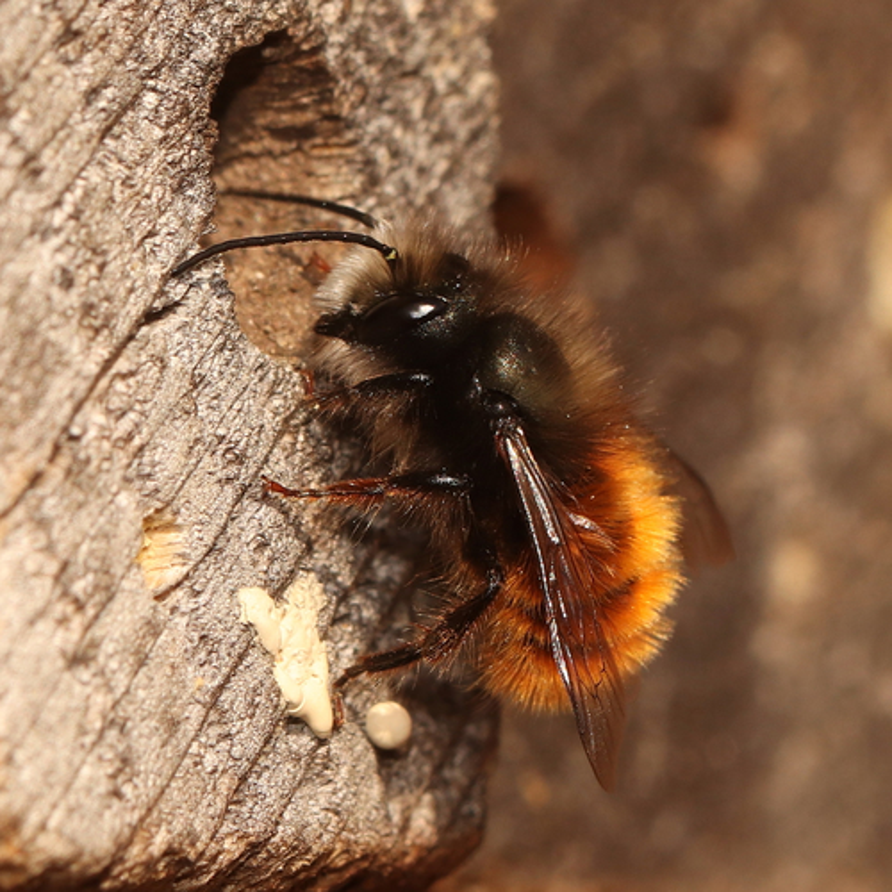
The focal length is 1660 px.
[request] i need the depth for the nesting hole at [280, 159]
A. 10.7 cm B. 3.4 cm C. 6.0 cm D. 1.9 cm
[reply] B.
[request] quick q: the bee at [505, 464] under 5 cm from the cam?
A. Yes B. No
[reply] A.
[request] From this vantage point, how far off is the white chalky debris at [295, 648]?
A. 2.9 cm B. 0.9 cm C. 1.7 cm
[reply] A.
